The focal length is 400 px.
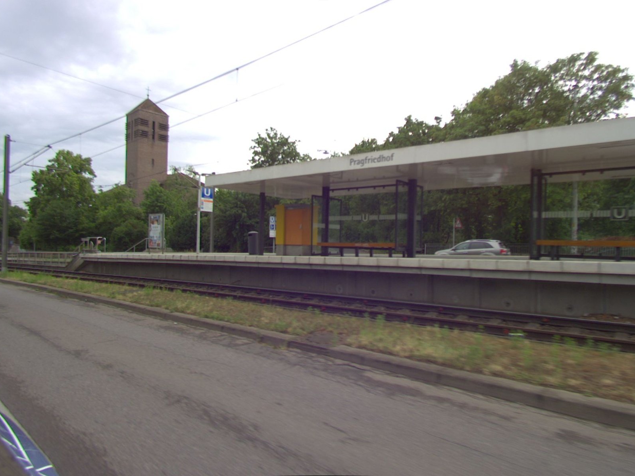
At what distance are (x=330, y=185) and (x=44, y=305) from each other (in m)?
9.24

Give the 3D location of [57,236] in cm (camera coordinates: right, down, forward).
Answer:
(-4115, -31, 6364)

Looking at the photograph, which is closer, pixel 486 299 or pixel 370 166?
pixel 486 299

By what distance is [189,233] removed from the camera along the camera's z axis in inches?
2034

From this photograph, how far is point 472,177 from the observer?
456 inches

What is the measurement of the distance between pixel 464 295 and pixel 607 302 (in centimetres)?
278

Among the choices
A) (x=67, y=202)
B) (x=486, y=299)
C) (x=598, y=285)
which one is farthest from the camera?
(x=67, y=202)

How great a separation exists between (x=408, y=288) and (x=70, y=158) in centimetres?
8727

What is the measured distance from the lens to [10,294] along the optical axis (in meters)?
13.8

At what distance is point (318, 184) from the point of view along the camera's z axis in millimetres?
13955

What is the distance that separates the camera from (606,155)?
28.3ft

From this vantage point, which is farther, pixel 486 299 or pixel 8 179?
pixel 8 179

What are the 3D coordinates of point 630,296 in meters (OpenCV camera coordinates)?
(5.88, 1.07, 7.32)

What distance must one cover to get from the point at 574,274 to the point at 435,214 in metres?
28.1

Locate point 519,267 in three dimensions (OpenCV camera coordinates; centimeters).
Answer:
(412, 59, 796)

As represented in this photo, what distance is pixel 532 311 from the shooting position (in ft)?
27.7

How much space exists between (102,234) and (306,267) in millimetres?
67316

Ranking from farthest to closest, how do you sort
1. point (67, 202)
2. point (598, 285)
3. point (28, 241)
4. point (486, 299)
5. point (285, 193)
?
point (28, 241) > point (67, 202) > point (285, 193) > point (486, 299) > point (598, 285)

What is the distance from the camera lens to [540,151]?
27.4ft

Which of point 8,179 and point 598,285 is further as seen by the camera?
point 8,179

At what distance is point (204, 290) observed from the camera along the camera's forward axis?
1383 cm

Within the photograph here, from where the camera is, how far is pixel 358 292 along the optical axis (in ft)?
37.6

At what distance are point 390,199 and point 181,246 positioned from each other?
89.3ft
